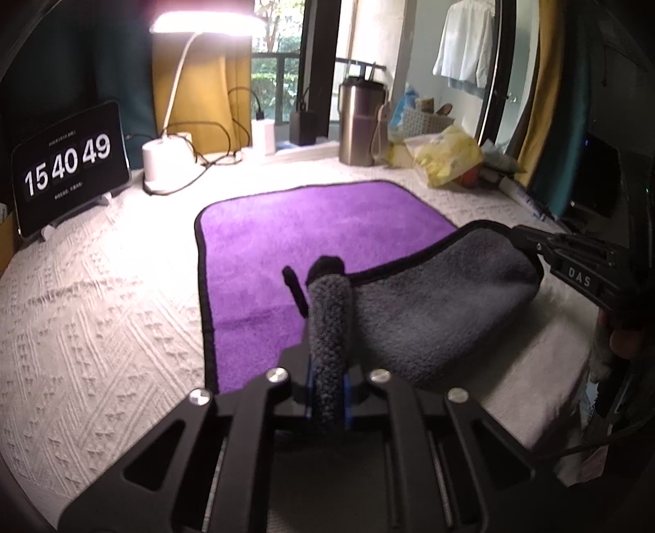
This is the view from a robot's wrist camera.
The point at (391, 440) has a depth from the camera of 2.1 inches.
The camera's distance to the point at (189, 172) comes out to 13.8 inches.
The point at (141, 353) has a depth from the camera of 5.4 inches.
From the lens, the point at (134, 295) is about 6.8 inches away.
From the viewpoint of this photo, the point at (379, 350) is 5.0 inches away.
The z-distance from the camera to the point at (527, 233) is 6.7 inches.
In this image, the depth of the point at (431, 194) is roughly 14.6 inches.
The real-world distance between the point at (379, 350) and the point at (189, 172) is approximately 15.4 inches.
